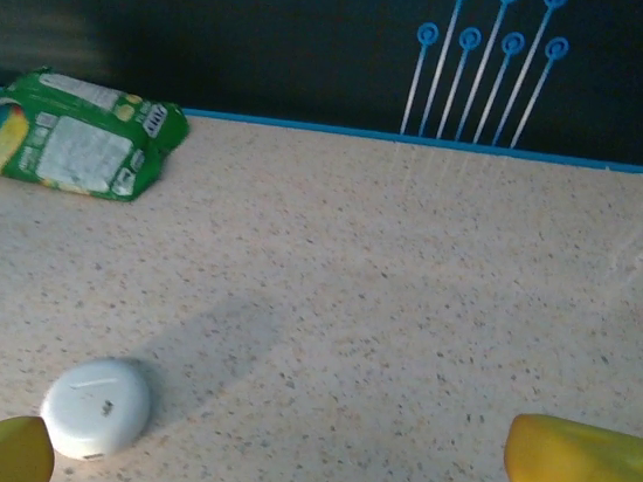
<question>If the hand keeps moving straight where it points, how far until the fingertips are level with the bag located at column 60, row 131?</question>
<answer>30.0 cm.</answer>
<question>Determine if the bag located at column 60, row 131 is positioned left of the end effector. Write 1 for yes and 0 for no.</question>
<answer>1</answer>
